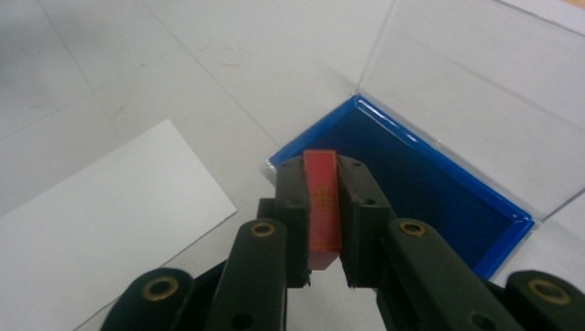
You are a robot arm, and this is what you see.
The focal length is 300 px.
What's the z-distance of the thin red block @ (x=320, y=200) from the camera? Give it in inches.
Approximately 3.7 in
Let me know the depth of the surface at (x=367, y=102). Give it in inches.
Approximately 8.3 in
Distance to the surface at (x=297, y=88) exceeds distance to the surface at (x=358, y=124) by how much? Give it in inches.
Approximately 1.7 in
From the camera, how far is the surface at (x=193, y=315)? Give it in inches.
Approximately 2.3 in
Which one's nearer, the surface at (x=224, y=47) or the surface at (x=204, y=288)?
The surface at (x=204, y=288)
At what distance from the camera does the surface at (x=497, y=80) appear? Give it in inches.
Approximately 8.8 in
